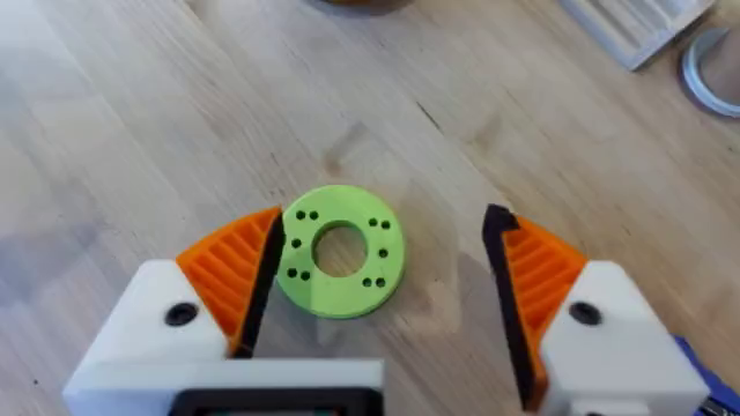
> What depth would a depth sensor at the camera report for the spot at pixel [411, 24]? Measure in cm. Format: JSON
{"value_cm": 35.1}
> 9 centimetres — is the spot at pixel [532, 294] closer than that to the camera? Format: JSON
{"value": false}
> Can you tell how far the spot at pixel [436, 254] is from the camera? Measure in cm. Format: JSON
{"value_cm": 30.3}
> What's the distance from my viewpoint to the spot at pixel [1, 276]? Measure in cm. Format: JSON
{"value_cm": 27.5}
